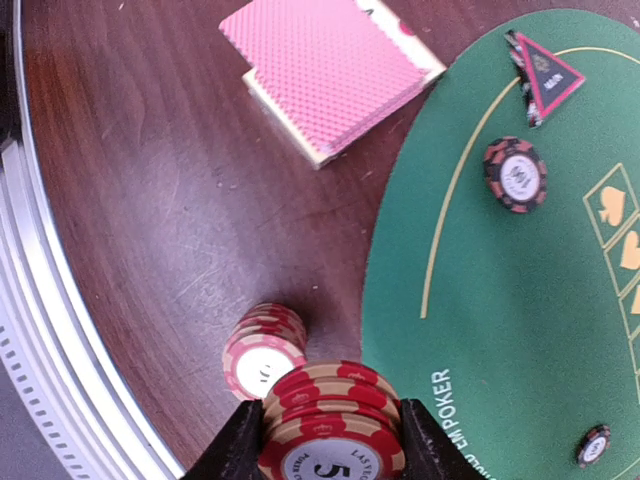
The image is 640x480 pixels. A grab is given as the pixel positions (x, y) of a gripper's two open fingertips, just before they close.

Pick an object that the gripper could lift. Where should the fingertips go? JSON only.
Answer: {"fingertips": [[497, 23], [564, 117]]}

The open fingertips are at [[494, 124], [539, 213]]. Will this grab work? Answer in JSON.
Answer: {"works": true}

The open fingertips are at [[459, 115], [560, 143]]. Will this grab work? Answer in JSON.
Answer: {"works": false, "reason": "slips"}

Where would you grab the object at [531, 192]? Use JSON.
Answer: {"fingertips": [[495, 119], [523, 228]]}

